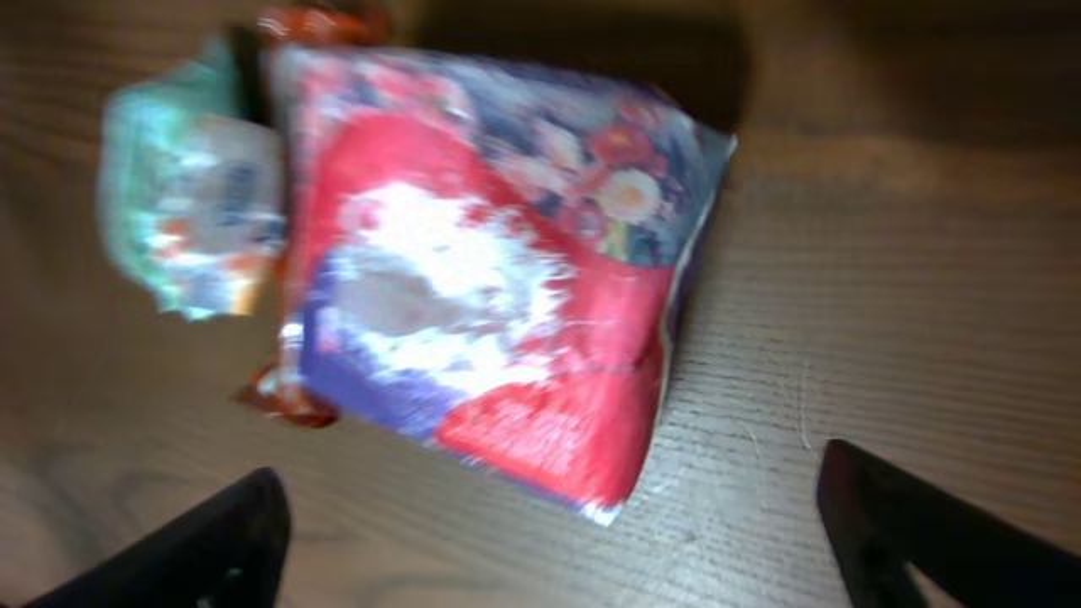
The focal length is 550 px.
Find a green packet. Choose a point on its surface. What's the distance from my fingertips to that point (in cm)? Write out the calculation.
Where the fingertips would meet: at (534, 503), depth ≈ 9.5 cm
Green packet: at (190, 193), depth ≈ 17.4 cm
Forward = object depth - fingertip depth = 17.4 - 9.5 = 7.9 cm
Right of the fingertips ≈ -11.0 cm
Down from the fingertips ≈ -7.0 cm
Straight-line distance = √(forward² + right² + down²) = √(7.9² + (-11.0)² + (-7.0)²) = 15.2 cm
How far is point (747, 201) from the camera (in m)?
0.175
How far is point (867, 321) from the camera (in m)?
0.169
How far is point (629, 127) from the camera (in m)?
0.132
